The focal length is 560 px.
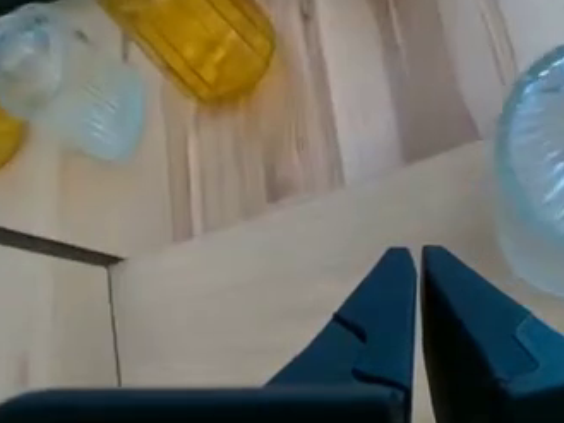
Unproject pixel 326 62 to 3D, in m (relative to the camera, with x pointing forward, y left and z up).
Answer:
(0.310, -0.026, 0.084)

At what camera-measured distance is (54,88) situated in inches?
11.64

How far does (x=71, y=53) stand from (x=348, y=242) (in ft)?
0.585

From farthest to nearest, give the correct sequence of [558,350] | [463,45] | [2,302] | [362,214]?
[2,302] > [463,45] > [362,214] > [558,350]

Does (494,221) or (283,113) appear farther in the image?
(283,113)

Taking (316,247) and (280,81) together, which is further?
(280,81)

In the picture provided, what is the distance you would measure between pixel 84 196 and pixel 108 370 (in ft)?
0.337

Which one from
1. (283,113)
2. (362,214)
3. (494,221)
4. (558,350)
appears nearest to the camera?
(558,350)

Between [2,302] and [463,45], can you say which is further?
[2,302]

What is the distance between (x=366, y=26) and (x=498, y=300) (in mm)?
259

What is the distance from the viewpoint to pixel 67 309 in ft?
1.083

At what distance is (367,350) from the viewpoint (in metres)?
0.065

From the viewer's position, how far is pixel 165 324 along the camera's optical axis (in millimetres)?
254

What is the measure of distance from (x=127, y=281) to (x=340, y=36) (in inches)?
6.77

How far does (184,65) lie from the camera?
11.43 inches

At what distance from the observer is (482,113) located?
27.0 centimetres

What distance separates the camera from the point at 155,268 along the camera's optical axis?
0.262 metres

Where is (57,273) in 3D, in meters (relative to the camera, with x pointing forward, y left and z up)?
(0.340, 0.125, -0.034)

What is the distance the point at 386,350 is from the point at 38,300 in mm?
313

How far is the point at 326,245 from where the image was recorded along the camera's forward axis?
0.235 m

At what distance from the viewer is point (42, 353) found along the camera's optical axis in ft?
1.079

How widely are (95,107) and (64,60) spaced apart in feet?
0.112

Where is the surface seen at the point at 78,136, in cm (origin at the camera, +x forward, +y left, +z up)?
(33.1, 11.4, 4.3)
